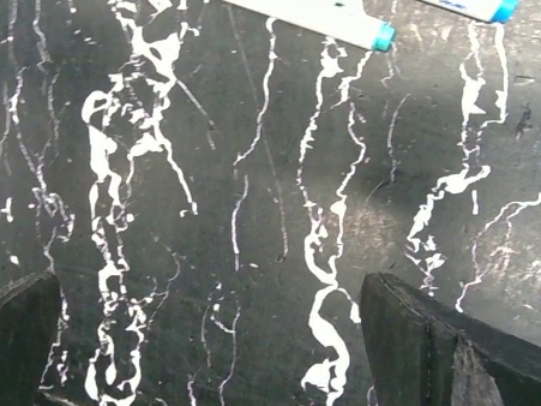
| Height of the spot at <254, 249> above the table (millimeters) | 0 |
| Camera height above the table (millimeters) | 259 |
